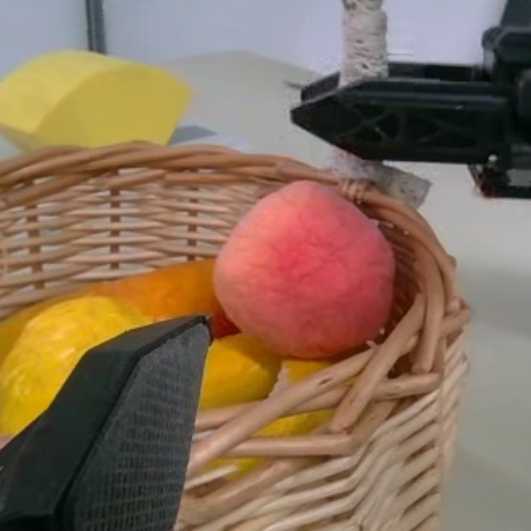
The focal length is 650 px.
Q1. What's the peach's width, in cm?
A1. 6.0

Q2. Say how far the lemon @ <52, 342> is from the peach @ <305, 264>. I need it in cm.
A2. 7.9

